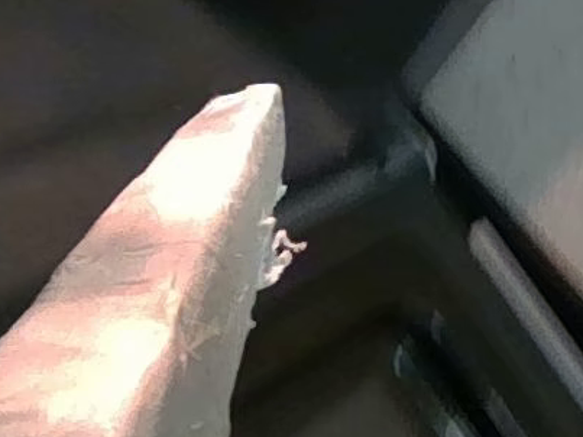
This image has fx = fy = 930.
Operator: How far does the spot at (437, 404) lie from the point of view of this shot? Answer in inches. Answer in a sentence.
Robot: The z-distance from the camera to the spot at (437, 404) is 12.2 inches.
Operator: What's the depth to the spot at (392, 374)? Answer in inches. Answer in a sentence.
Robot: The estimated depth of the spot at (392, 374) from the camera is 12.2 inches.
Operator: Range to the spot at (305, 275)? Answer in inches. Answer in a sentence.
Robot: The z-distance from the camera to the spot at (305, 275) is 12.3 inches.
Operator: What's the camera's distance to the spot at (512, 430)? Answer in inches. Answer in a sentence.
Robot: The range from the camera to the spot at (512, 430) is 11.8 inches.
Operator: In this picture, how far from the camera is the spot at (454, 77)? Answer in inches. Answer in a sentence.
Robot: The camera is separated from the spot at (454, 77) by 13.2 inches.
